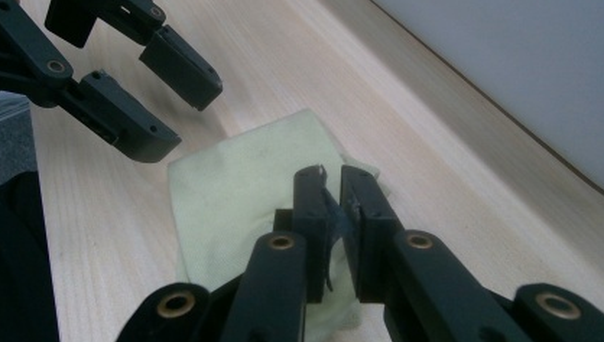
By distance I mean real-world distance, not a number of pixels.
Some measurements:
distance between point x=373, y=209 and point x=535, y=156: 13.6 centimeters.
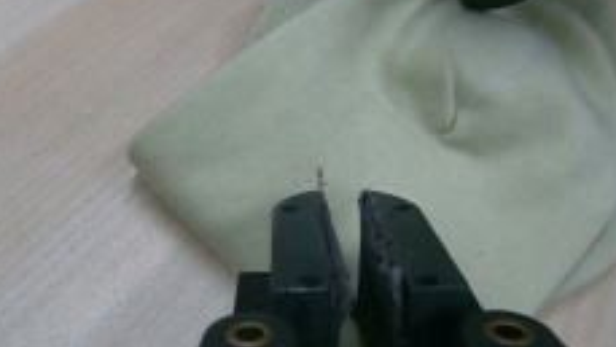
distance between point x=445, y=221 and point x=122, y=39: 9.1 centimeters.
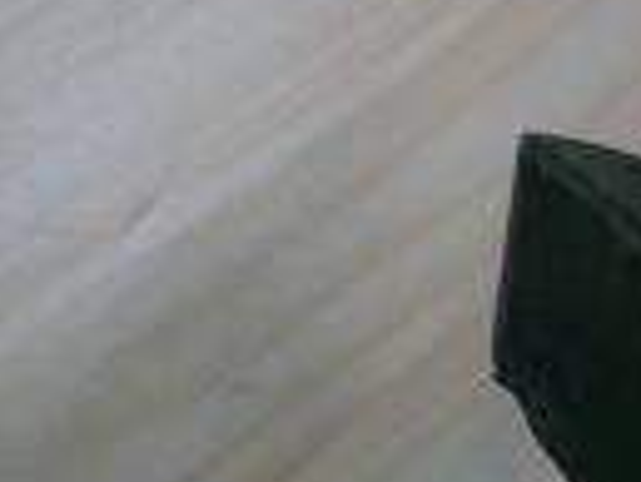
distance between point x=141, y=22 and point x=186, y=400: 4.7 centimeters.
